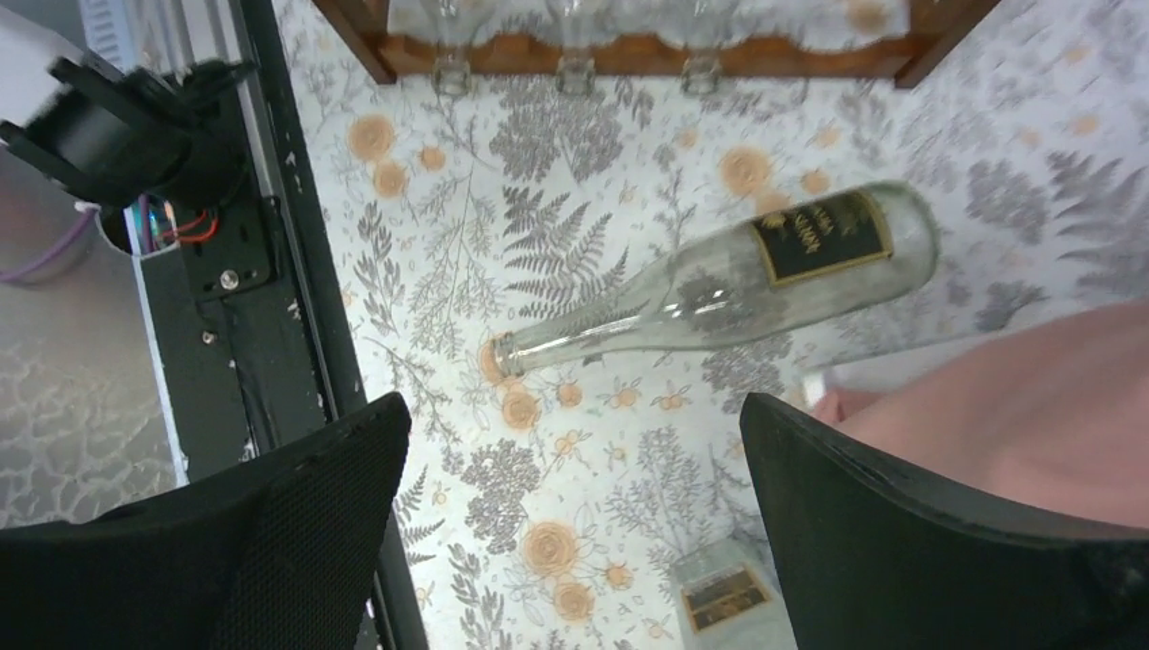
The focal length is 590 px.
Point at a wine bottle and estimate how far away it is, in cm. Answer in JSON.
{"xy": [824, 257], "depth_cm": 38.4}
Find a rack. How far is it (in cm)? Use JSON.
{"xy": [899, 60], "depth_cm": 43.3}
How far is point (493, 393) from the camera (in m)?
0.455
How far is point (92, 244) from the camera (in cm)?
48.8
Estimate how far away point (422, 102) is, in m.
0.481
